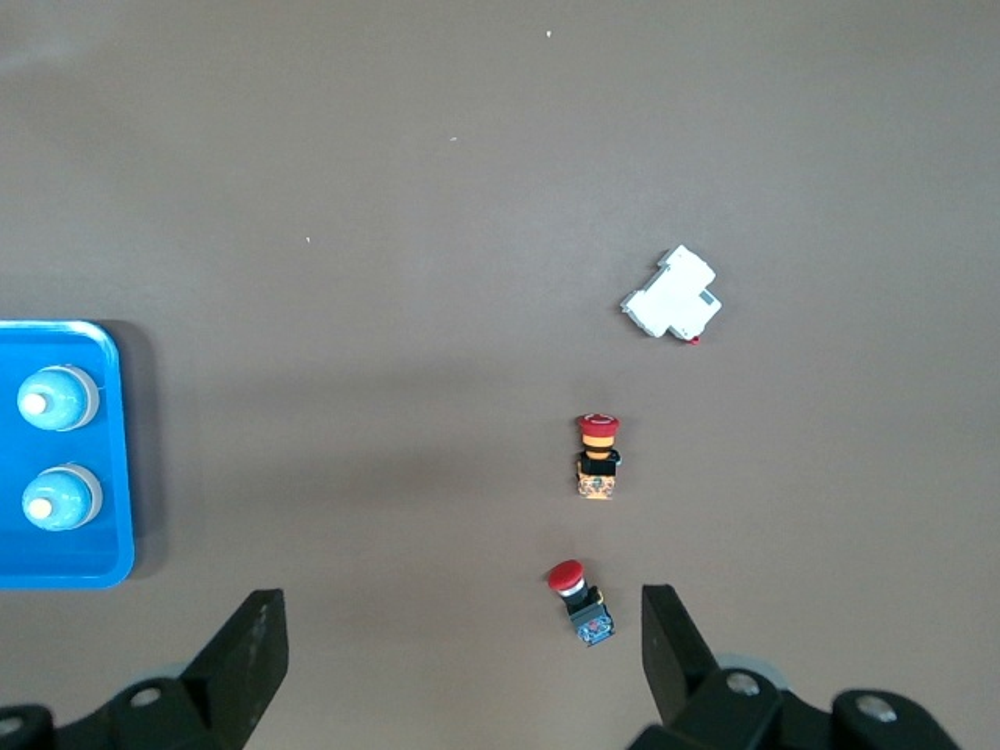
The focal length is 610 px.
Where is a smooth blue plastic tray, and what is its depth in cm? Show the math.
Pixel: (91, 555)
Edge pixels: (67, 321), (67, 588)
Size in the image = 588 − 321 = 267 px
Physical size ≈ 26.5 cm
Depth = focal length × physical size ÷ size in the image = 610 × 26.5 ÷ 267 = 60.5 cm
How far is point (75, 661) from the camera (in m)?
0.64
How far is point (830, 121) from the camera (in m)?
0.56
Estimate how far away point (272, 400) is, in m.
0.60
